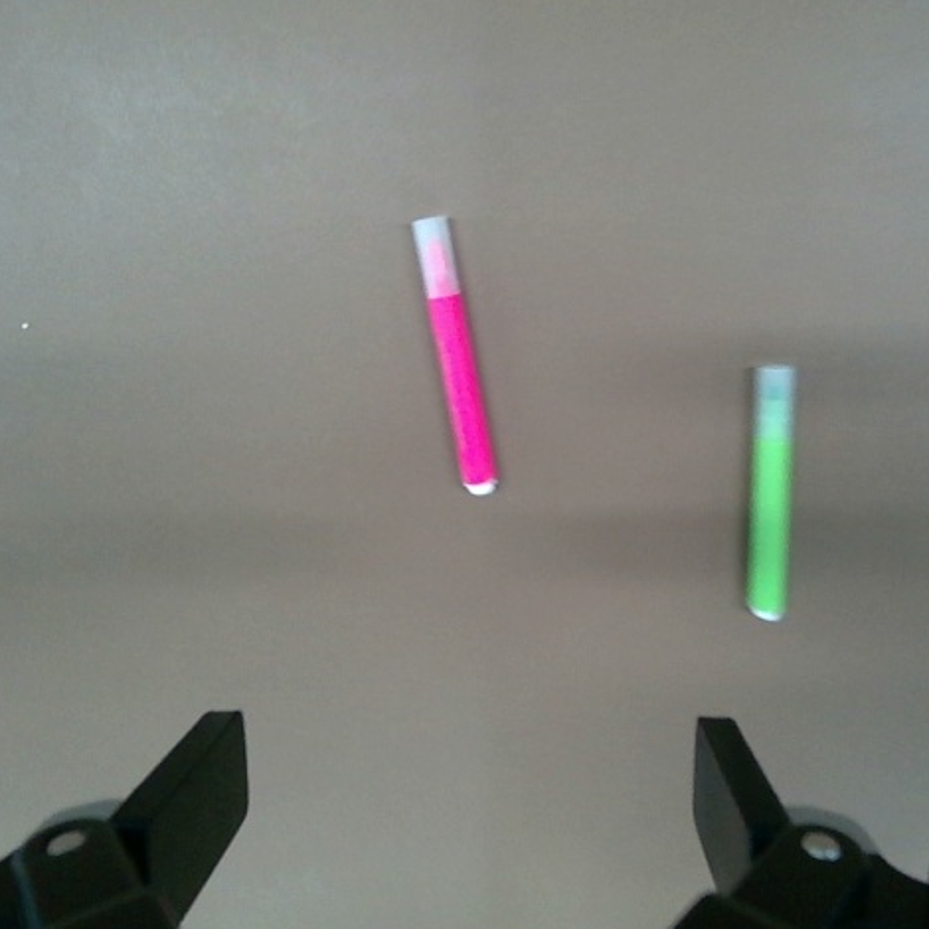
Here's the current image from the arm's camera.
| the green pen at 771,380 height off gripper centerline, wrist view | Up by 0.07 metres. |
| end effector to the green pen at 771,380 axial | 0.21 metres. |
| camera depth of the magenta pen at 451,331 | 0.36 metres. |
| the green pen at 771,380 left/right of gripper | Right. |
| offset from gripper axis to the magenta pen at 451,331 | Left by 0.02 metres, up by 0.10 metres. |
